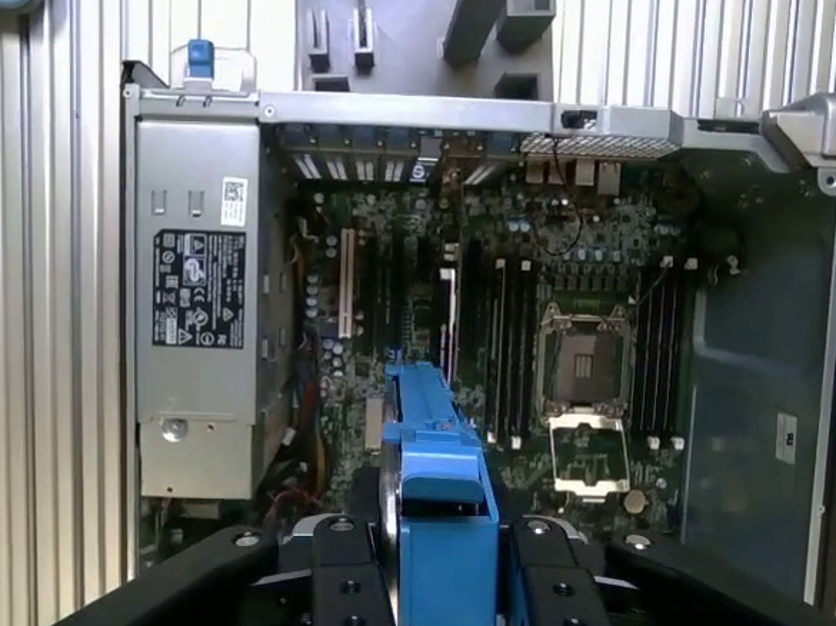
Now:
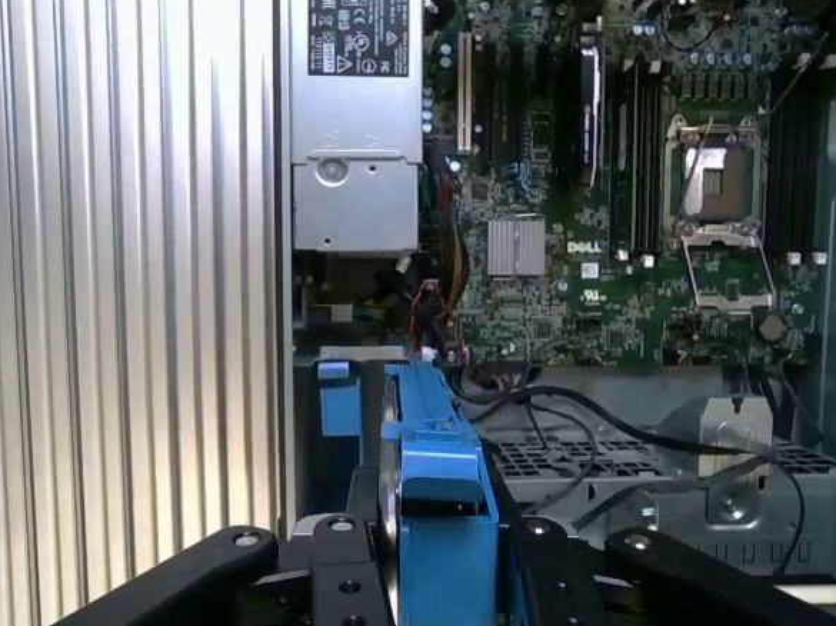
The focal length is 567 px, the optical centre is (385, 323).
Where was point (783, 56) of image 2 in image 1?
[652, 252]
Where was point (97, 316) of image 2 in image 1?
[9, 464]
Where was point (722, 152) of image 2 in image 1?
[593, 338]
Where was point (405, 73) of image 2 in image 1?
[240, 346]
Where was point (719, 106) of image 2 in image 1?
[592, 295]
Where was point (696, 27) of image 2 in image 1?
[571, 222]
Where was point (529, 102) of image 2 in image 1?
[410, 288]
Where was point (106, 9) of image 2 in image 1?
[21, 183]
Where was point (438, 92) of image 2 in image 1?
[324, 277]
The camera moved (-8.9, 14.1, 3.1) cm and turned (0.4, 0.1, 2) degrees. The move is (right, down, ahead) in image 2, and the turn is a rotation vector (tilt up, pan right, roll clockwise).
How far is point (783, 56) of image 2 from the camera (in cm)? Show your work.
In image 1: (652, 252)
Lens distortion: small
With the camera's turn undone = (652, 252) rotated by (-0.4, -0.1, -2) degrees = (648, 247)
Parallax in y = 247 - 56 = 191 px
Pixels from centre = 247 - 323 = -76 px
Depth = (focal length * move down - pixels from centre * move ahead) / parallax = (567 * 14.1 - (-76) * 3.1) / 191 = (7994.7 - (-235.6)) / 191 = 8230.3 / 191 = 43.1 cm
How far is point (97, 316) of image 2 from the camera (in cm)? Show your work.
In image 1: (9, 464)
Lens distortion: small
With the camera's turn undone = (9, 464) rotated by (-0.4, -0.1, -2) degrees = (12, 481)
Parallax in y = 481 - 316 = 165 px
Pixels from centre = 481 - 323 = 158 px
Depth = (focal length * move down - pixels from centre * move ahead) / parallax = (567 * 14.1 - 158 * 3.1) / 165 = (7994.7 - 489.8) / 165 = 7504.9 / 165 = 45.5 cm
